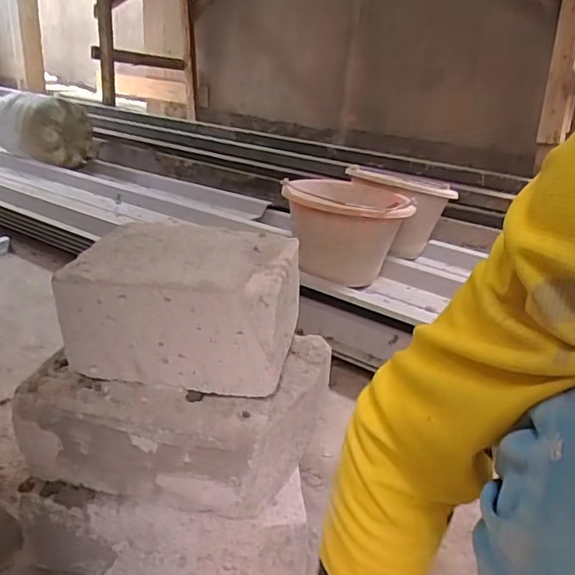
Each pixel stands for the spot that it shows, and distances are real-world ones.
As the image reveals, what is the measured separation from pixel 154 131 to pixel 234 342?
1.59m

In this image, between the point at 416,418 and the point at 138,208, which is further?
the point at 138,208

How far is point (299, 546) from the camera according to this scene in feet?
1.69

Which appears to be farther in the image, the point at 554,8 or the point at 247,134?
the point at 247,134

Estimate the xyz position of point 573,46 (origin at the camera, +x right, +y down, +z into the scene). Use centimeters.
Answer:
(72.4, -61.0, 138.0)

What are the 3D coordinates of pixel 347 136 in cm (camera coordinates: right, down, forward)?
(23.6, -59.3, 214.9)

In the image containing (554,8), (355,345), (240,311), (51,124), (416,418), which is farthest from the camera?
(51,124)

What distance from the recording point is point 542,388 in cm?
17.8

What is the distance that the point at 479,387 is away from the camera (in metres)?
0.21

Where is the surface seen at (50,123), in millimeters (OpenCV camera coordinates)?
(-717, -495, 1651)

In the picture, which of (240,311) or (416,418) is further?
(240,311)

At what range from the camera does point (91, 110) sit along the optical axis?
1.99 meters

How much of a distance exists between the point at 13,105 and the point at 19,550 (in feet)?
4.96

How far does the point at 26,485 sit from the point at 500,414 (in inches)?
18.63

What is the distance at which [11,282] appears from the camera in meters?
1.17

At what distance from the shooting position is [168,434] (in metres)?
0.47

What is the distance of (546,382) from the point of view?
176 millimetres

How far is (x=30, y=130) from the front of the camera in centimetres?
164.9

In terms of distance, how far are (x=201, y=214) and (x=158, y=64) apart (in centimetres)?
123.2

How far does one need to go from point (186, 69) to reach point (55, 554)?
210.3 cm

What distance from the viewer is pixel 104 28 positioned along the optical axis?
6.599 feet

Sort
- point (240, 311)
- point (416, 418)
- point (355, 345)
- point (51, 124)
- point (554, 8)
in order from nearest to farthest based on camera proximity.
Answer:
1. point (416, 418)
2. point (240, 311)
3. point (355, 345)
4. point (554, 8)
5. point (51, 124)

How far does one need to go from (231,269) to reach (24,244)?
40.55 inches
